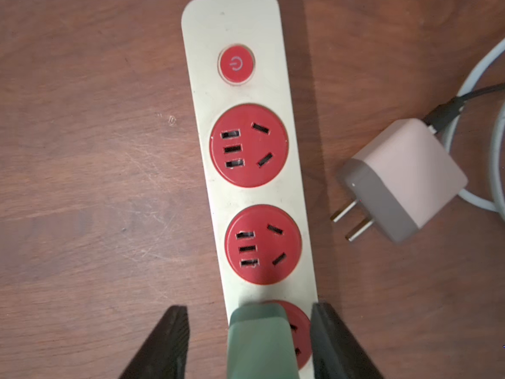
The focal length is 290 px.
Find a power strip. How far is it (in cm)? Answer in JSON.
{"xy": [232, 25], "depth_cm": 12.5}
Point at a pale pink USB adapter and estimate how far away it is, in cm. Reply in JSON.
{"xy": [401, 177], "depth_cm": 12.9}
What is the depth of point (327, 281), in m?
0.167
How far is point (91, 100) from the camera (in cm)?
15.9
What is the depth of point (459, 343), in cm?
17.0
